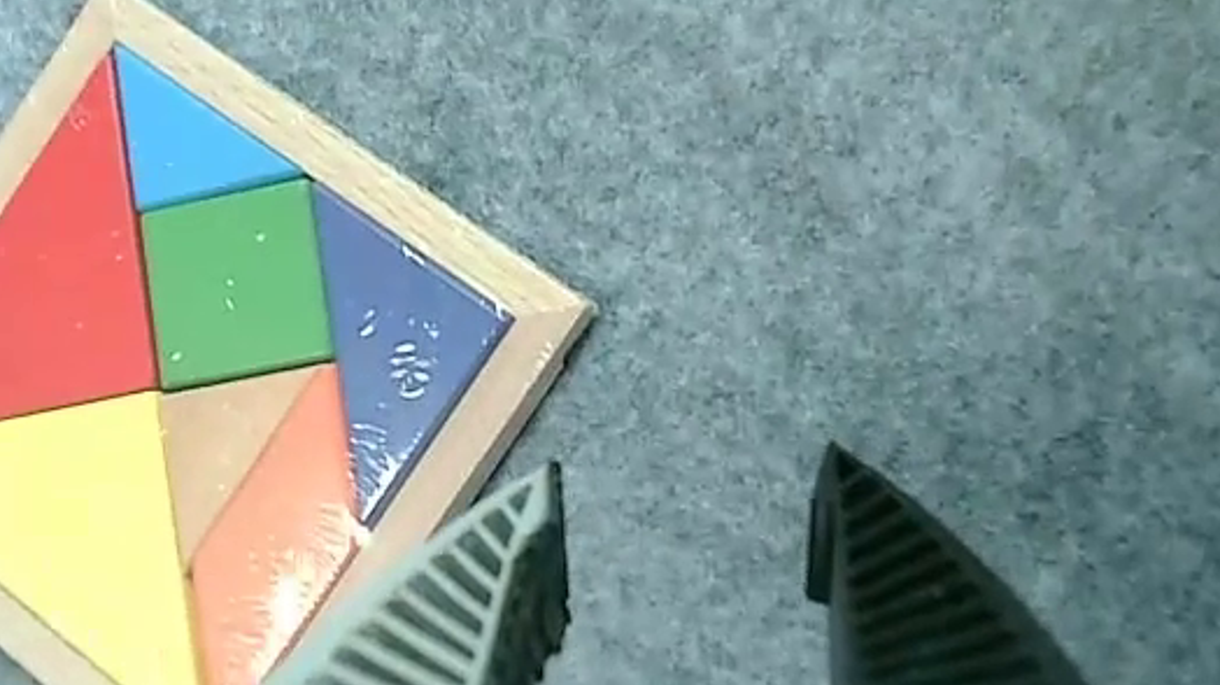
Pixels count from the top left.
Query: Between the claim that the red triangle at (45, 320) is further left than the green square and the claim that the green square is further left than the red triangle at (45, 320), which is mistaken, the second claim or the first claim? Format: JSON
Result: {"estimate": "the second claim"}
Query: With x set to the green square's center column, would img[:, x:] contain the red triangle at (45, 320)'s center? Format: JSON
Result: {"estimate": "no"}
